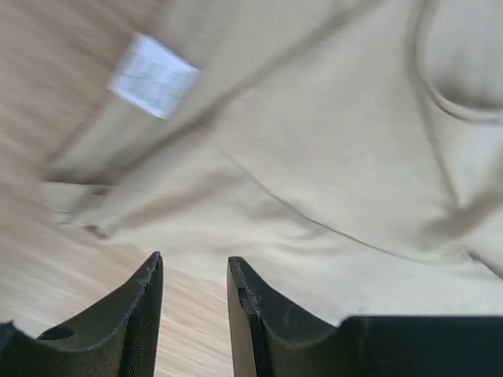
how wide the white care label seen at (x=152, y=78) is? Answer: approximately 3.3 centimetres
